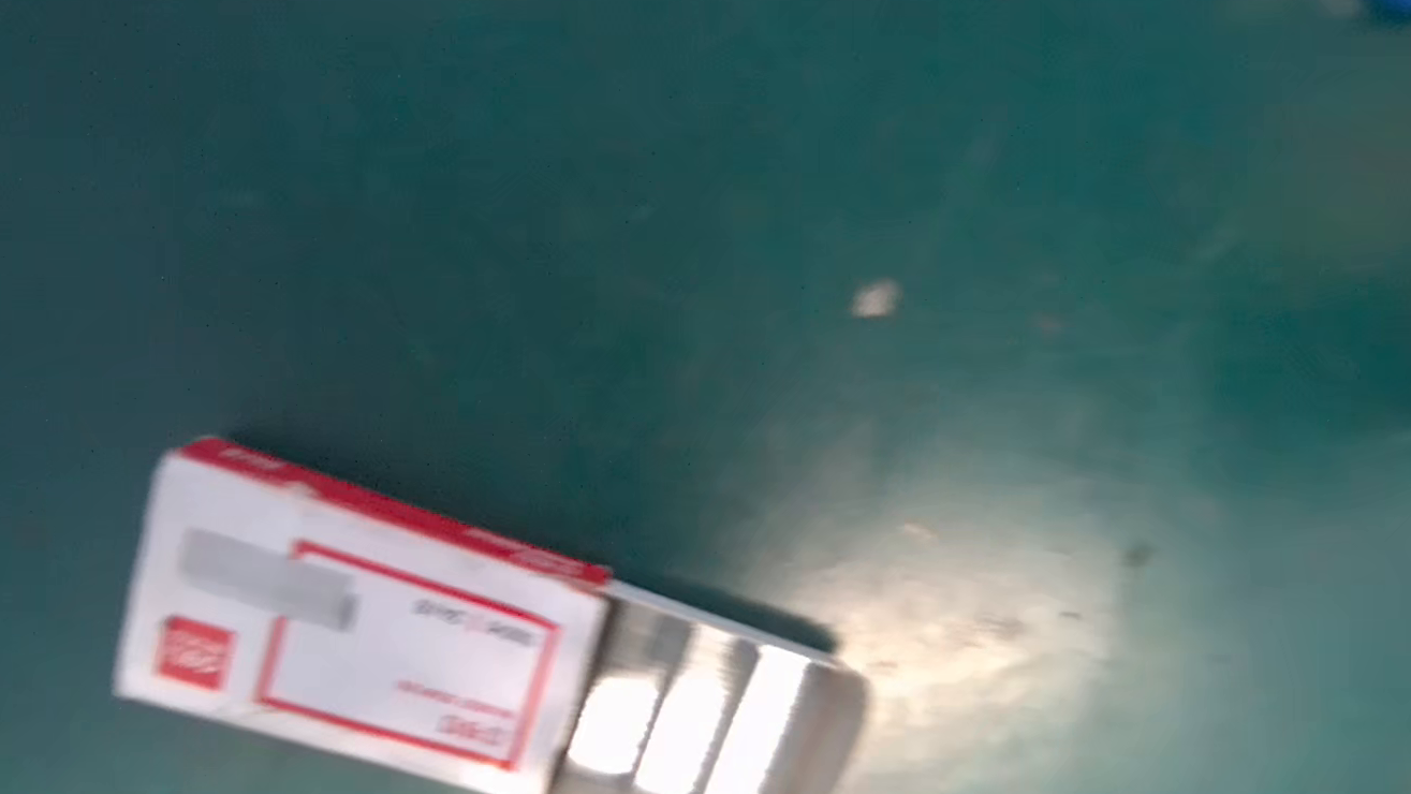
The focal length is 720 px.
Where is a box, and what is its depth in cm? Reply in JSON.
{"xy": [344, 623], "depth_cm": 11.6}
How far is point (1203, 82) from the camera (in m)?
0.117
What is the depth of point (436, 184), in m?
0.115
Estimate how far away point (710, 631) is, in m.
0.132
